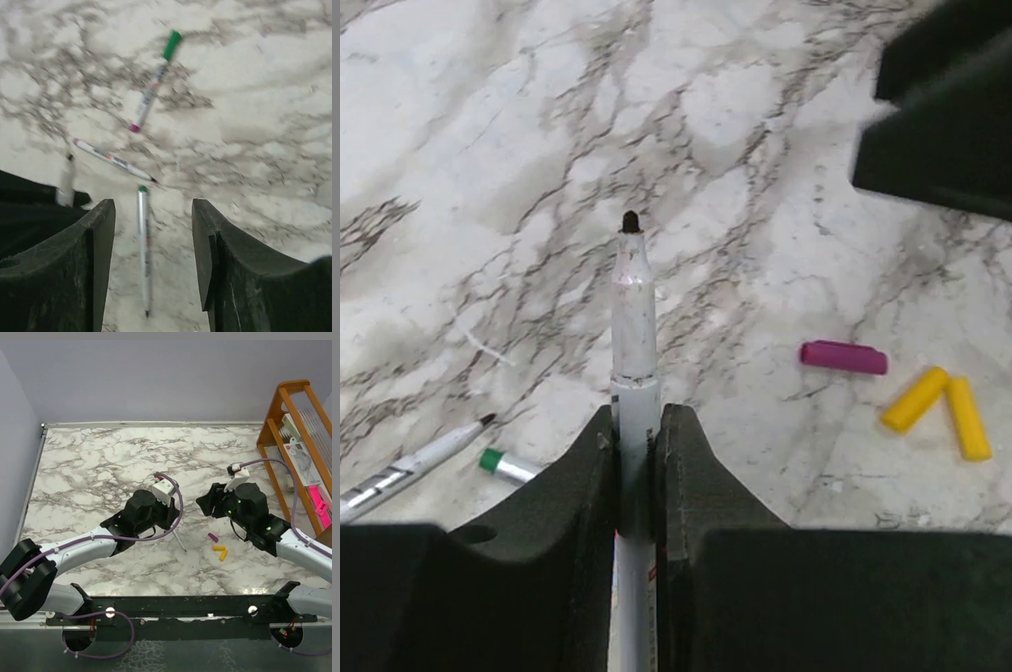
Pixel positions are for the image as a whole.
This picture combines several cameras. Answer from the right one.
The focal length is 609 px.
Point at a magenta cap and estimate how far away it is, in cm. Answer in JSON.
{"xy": [843, 357], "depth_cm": 29.0}
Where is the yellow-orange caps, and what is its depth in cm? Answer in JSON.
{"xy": [915, 398], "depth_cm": 29.3}
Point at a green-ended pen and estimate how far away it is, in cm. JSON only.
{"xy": [511, 462], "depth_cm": 24.6}
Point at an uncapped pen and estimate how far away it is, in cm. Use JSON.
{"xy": [404, 471], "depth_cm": 23.5}
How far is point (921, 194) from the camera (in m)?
0.111
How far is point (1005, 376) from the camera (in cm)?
31.6
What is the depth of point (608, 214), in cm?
29.5
